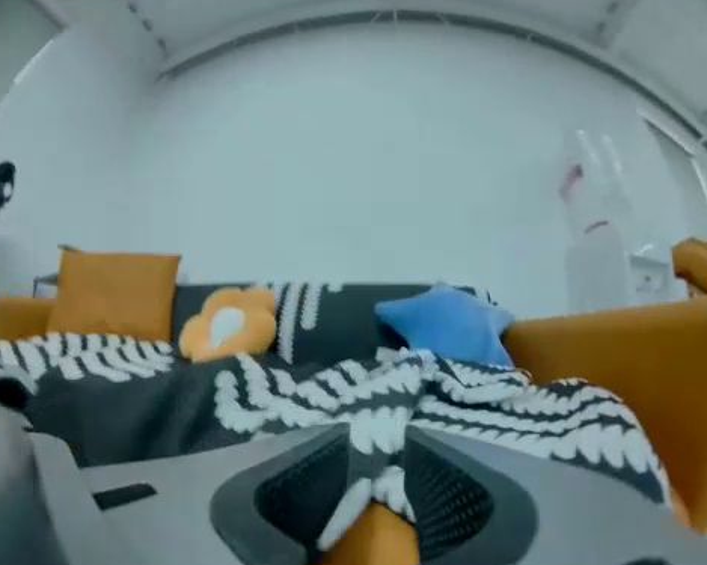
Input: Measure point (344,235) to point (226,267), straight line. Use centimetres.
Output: about 46.4 cm
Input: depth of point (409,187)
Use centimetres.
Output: about 79.1 cm
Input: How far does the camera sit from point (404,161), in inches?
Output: about 32.4 in
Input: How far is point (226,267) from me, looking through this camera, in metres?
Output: about 0.830 m
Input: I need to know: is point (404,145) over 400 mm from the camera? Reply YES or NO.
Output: YES
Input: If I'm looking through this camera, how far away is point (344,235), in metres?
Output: about 0.780 m
